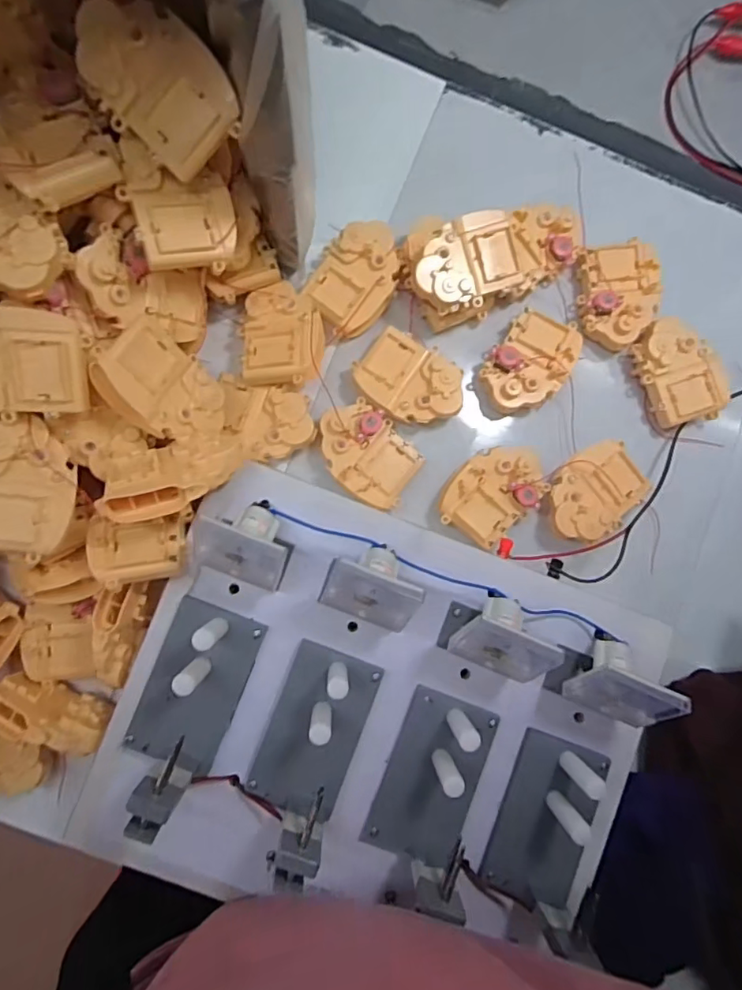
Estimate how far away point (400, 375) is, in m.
0.477
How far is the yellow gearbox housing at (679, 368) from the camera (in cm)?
50.8
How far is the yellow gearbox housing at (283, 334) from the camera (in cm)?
46.7
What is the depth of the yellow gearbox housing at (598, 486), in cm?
50.0
